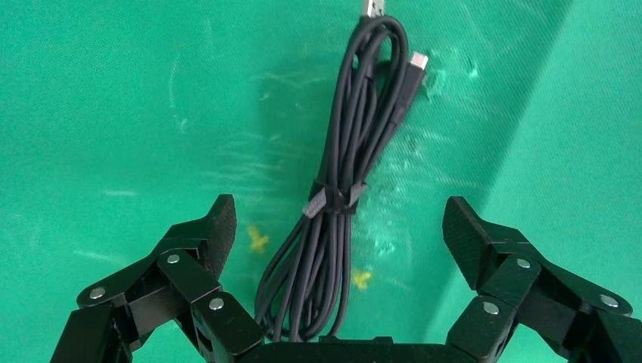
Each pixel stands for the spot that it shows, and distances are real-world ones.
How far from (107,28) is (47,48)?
0.037 meters

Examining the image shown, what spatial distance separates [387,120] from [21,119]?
8.07 inches

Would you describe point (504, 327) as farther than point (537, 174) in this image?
No

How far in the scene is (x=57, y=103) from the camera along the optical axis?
0.184 m

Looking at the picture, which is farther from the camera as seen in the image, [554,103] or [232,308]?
[554,103]

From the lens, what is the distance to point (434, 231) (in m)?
0.184

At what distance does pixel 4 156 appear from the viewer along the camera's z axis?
0.191m

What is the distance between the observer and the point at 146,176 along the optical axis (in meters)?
0.188

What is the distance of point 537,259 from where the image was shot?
10.9 cm

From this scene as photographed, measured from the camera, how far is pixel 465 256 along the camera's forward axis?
0.441ft

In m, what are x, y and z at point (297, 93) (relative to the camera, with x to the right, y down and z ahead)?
(-0.013, -0.049, 0.175)

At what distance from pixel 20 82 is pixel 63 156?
46mm

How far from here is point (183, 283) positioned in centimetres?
9.2

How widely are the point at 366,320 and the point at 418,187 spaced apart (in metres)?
0.084

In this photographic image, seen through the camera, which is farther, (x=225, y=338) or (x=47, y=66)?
(x=47, y=66)

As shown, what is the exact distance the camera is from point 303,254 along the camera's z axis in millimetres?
167

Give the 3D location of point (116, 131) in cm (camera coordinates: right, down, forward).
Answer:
(-11.6, -3.1, 18.4)
